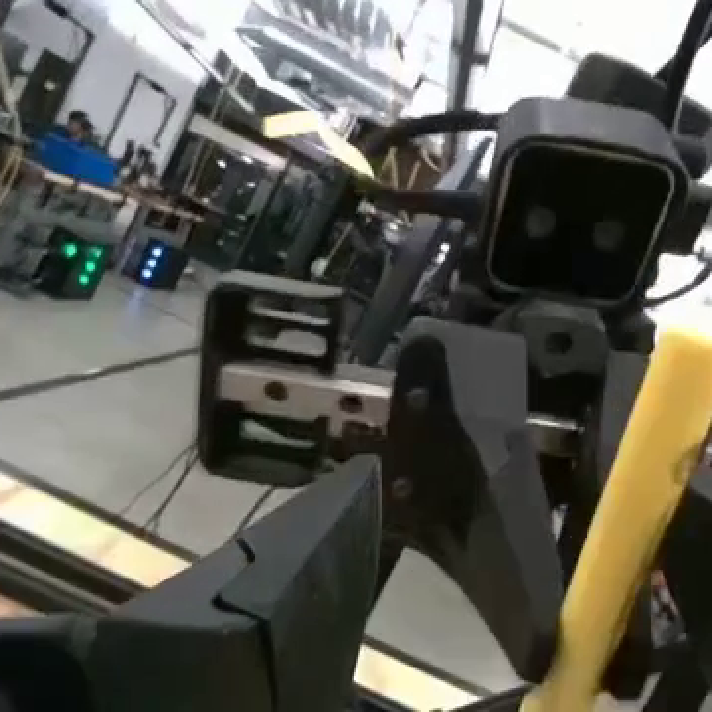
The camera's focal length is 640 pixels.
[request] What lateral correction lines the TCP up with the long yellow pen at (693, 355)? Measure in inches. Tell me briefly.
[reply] 0.7 inches to the right, approximately.
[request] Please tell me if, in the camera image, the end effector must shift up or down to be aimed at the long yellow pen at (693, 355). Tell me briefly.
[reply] Looks like up.
